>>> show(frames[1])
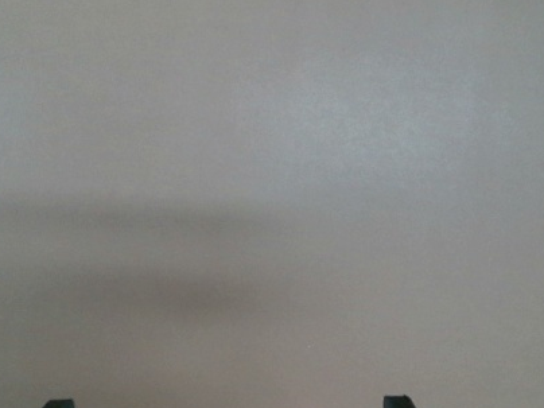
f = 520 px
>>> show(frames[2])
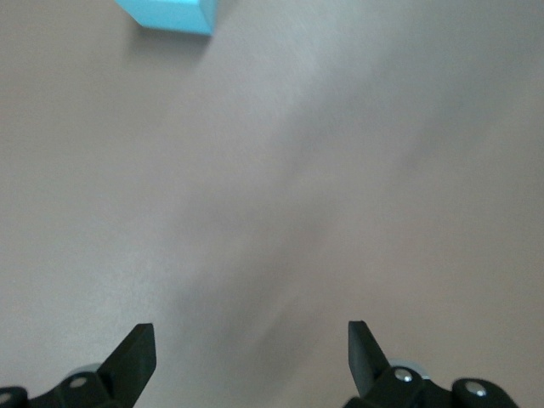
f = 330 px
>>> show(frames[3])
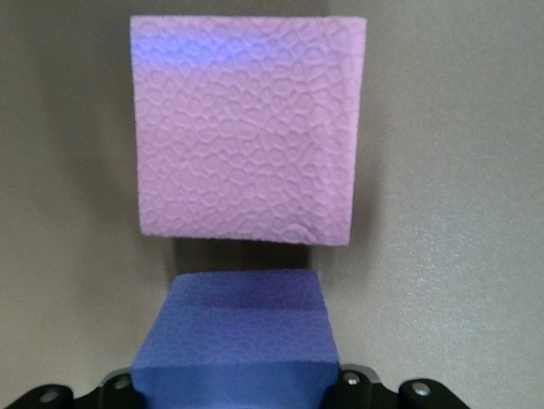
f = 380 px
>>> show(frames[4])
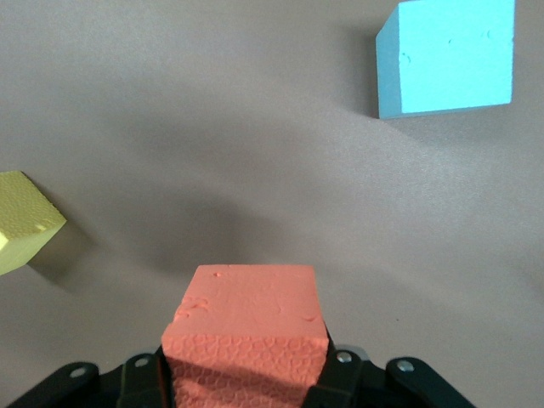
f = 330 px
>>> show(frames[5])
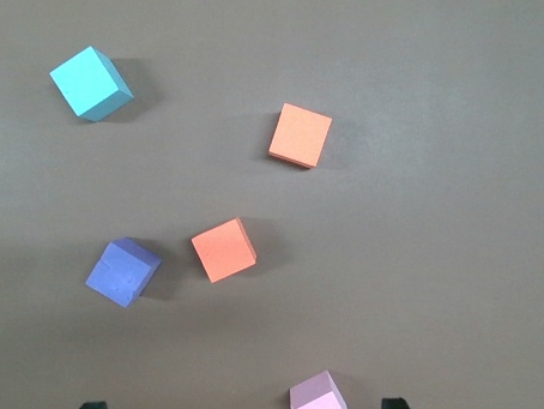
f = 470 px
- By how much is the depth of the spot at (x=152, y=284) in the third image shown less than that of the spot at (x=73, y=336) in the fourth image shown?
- 120 millimetres
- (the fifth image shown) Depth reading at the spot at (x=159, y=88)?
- 609 millimetres
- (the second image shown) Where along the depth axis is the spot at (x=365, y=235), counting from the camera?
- 295 millimetres
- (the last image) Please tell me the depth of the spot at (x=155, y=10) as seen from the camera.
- 604 millimetres
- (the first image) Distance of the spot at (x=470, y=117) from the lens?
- 573 millimetres
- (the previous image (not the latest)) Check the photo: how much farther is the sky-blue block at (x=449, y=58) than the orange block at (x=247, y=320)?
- 55 millimetres
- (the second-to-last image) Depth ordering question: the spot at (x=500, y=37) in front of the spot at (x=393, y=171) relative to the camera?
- yes
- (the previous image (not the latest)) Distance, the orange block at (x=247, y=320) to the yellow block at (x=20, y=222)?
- 220 millimetres
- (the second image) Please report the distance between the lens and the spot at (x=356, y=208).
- 290 millimetres
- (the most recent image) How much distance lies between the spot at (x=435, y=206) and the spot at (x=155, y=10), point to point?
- 441 millimetres
